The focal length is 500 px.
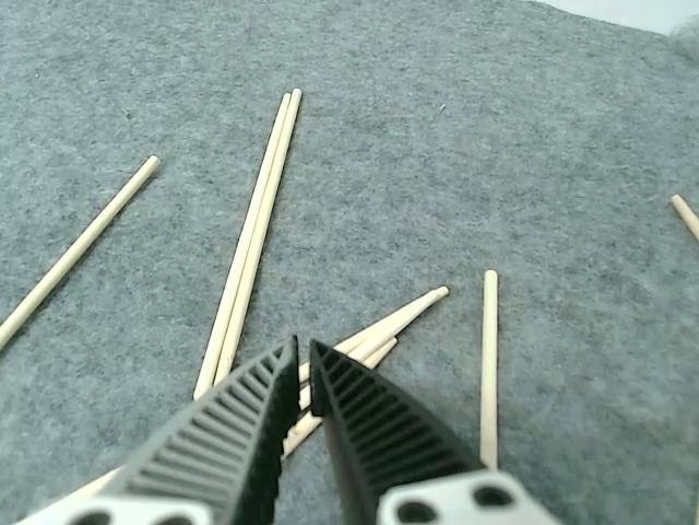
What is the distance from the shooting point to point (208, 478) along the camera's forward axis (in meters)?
0.084

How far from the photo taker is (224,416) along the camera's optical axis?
9.8 cm

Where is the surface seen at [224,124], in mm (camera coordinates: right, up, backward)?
(-67, 77, -285)

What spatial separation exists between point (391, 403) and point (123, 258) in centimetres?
17.1

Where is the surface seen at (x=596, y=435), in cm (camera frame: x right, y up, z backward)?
(9.8, -6.8, -19.2)

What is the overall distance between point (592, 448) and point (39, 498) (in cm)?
19.9

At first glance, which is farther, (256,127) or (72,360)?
(256,127)

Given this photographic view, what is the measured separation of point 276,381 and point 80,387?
123mm

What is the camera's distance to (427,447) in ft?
0.297

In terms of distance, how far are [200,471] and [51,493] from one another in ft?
0.395

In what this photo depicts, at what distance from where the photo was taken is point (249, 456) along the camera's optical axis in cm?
8.9

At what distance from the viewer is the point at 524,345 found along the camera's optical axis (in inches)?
8.38

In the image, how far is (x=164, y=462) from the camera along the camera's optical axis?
0.088m

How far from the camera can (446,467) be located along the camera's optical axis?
86 millimetres

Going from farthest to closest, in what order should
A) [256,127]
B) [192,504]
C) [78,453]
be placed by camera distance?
[256,127] → [78,453] → [192,504]

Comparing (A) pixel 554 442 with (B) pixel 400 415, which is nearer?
(B) pixel 400 415

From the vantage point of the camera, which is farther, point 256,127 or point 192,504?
point 256,127

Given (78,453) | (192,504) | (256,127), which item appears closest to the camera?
(192,504)

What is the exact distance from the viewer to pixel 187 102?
0.968 ft

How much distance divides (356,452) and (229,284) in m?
0.142

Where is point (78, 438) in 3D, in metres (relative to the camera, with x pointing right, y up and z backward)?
(-0.096, -0.065, -0.182)

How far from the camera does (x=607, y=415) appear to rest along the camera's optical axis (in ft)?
0.647

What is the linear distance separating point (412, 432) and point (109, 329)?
0.522 feet
